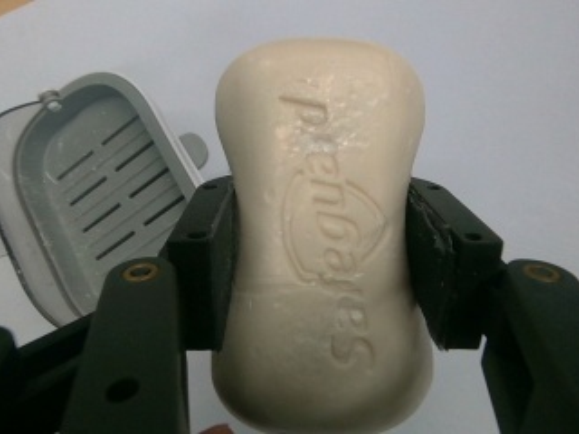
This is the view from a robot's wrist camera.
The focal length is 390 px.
Point to the soap dish, then give the depth in cm. It may not be in the frame, in which case answer "can't see it".

[80, 192], 19.8 centimetres

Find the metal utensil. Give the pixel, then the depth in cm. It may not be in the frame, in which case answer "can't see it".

can't see it

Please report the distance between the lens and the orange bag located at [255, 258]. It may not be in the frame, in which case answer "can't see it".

can't see it

From the viewpoint of this shot, is the spot at pixel [140, 56] under 10 centimetres away? Answer yes or no.

No.

